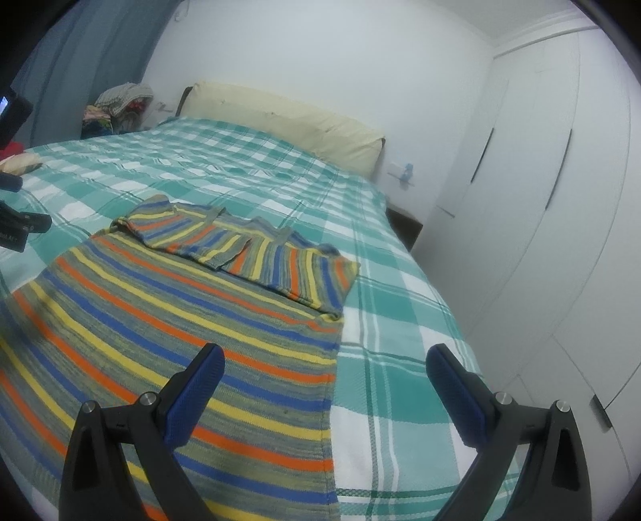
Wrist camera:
viewer distance to the point at (130, 338) = 0.17 meters
depth of the point at (338, 456) = 0.16 meters
depth to the point at (195, 394) = 0.07 meters
